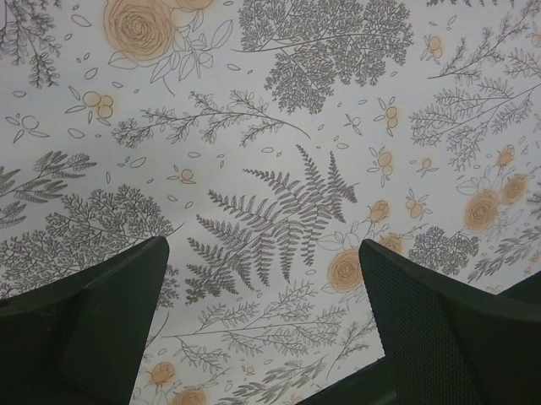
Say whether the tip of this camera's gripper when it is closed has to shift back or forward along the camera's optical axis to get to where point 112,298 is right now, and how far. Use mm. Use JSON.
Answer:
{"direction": "back", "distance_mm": 51}

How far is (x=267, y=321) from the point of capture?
27.6 cm

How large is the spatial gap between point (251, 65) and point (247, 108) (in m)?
0.03

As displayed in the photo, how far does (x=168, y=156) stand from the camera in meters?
0.22

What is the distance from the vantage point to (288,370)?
0.979 feet

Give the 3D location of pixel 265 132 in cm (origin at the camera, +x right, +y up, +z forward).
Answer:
(0.1, 5.1, 23.2)

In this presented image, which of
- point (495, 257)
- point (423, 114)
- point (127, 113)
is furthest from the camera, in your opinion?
point (495, 257)

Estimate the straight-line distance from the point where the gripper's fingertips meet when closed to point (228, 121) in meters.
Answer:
0.11

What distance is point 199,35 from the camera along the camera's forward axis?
0.668 feet

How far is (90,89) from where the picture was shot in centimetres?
19.4

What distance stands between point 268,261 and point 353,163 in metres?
0.10

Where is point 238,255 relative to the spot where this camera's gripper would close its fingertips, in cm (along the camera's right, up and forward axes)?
(-1.8, -2.0, 10.3)

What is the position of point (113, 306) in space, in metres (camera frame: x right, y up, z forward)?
(-0.045, -0.031, 0.099)

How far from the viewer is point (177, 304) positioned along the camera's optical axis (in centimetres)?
24.8

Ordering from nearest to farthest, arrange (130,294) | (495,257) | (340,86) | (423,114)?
(130,294) < (340,86) < (423,114) < (495,257)

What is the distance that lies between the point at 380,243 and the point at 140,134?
212 millimetres

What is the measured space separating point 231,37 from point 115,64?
0.07 m

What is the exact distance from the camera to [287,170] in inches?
9.64

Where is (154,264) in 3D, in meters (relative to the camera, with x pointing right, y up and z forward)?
(-0.045, -0.024, 0.136)

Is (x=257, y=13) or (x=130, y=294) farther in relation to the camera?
(x=257, y=13)

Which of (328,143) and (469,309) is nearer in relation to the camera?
(469,309)

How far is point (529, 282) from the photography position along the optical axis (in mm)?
366

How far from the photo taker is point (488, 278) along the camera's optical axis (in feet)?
1.13

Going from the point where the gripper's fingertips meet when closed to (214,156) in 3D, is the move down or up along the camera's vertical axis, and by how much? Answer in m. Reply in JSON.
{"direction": "up", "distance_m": 0.051}

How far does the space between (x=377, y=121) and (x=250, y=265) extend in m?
0.15

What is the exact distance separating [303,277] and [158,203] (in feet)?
0.43
